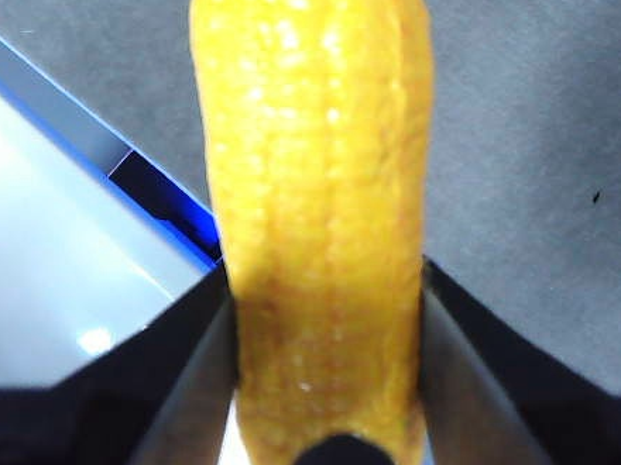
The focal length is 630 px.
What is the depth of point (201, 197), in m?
0.341
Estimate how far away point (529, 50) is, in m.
0.330
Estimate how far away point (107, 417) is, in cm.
6.4
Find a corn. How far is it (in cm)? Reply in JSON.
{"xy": [311, 42], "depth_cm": 9.2}
